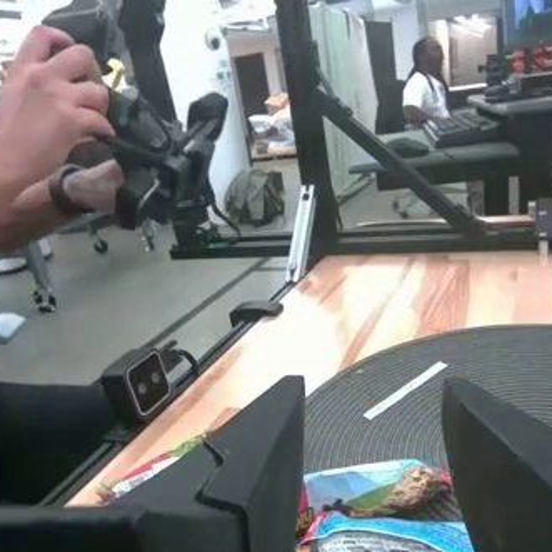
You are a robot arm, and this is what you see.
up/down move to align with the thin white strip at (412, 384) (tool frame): 0.163 meters down.
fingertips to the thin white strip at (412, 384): 0.345 meters.
